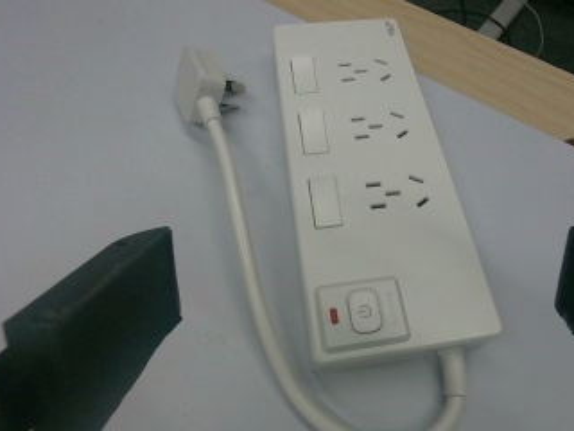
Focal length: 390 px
Along its longest axis, how long is the power button?
Answer: 1.8 centimeters
Compare the depth of the white plug and the wooden strip at (x=533, y=81); which is closer to the camera?
Answer: the white plug
Do you know how wide the power button is?
Answer: 1.2 centimeters
Which one is closer up, the white power strip at (x=379, y=189) or the power button?
Answer: the power button
Measure the straight-line distance from the power button at (x=365, y=313) to the white plug at (x=200, y=85).
Answer: 15.2 centimeters
